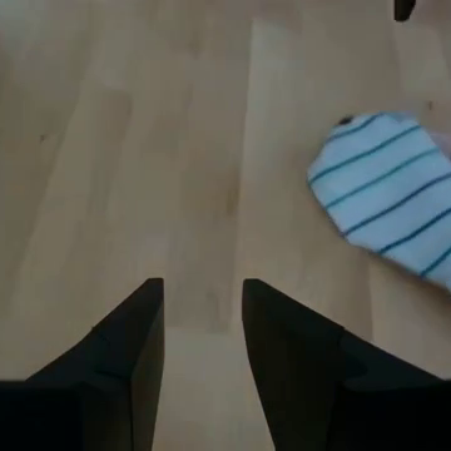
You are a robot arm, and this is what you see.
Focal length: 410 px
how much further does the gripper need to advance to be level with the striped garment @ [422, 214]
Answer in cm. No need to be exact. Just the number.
14
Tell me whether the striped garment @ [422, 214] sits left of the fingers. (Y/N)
N
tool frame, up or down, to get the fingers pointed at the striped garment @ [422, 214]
down
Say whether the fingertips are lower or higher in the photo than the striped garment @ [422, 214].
lower
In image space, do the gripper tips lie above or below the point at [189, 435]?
above
